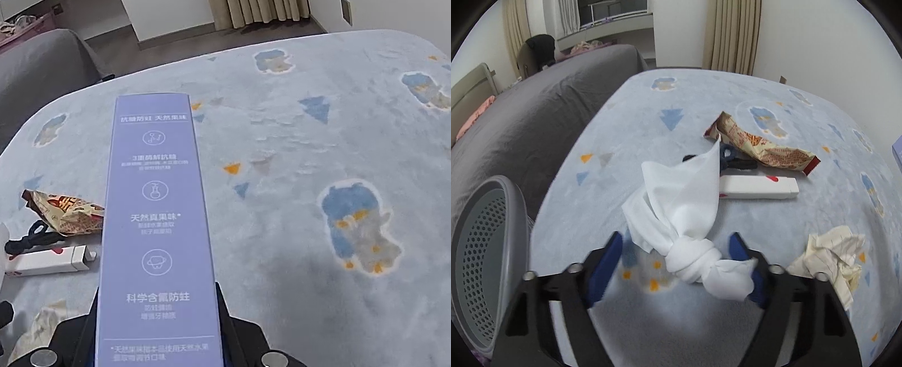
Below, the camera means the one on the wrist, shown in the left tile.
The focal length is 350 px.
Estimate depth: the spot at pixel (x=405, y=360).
16.1cm
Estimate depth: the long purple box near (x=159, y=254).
9.2cm
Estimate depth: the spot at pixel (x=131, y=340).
7.3cm
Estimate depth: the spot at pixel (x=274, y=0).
169.7cm
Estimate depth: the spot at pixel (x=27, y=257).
26.2cm
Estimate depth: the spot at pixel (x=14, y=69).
86.6cm
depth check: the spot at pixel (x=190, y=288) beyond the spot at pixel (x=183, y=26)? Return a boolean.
false
